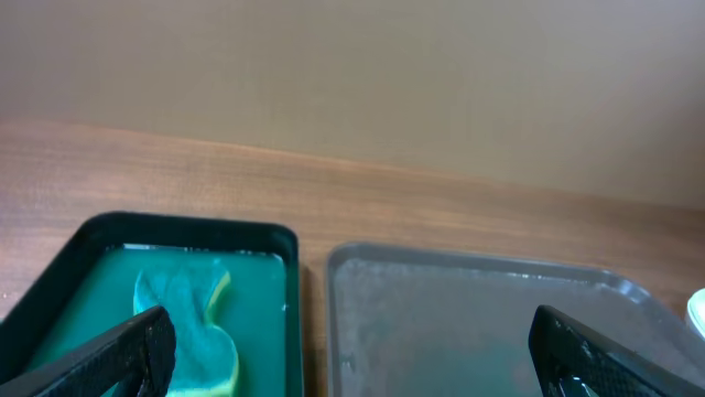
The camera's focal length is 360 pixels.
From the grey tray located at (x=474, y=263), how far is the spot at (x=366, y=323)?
About 6.7 inches.
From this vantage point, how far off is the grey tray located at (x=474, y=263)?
About 16.7 inches.
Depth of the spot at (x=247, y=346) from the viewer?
About 11.0 inches.
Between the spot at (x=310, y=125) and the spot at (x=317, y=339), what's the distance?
About 14.5 inches.
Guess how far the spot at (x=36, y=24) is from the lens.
About 18.1 inches.
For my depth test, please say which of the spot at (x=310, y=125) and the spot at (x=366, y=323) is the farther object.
The spot at (x=310, y=125).
